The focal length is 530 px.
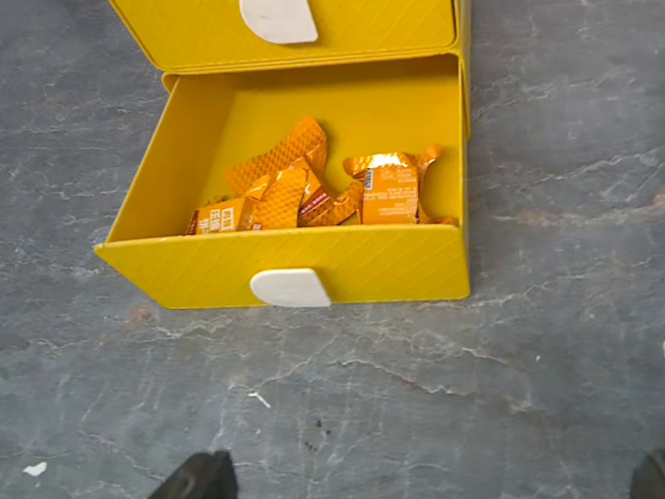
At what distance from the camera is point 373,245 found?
0.252 m

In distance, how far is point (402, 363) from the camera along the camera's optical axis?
278mm

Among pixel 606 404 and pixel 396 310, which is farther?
pixel 396 310

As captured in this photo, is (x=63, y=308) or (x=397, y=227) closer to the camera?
(x=397, y=227)

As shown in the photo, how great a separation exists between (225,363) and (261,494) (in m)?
0.069

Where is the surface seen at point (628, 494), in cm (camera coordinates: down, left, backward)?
(9.7, -12.7, -21.6)

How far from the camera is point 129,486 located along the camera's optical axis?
292 millimetres

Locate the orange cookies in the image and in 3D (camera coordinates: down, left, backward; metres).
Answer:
(298, 190), at (-0.035, 0.018, -0.324)

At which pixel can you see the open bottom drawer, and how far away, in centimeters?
(184, 264), 29.0 centimeters

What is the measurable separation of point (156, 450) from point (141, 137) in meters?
0.232

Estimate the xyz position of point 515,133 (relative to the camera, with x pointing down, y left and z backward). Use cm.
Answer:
(-7.2, -12.4, -33.1)

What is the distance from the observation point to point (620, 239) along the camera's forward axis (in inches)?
10.69

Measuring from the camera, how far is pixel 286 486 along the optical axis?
0.267 m

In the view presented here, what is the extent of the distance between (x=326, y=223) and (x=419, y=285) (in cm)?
7.5

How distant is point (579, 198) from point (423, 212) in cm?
9.5

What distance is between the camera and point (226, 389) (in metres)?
0.302

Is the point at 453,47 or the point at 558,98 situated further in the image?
the point at 558,98

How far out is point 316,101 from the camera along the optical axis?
1.290ft

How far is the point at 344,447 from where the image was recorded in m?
0.267
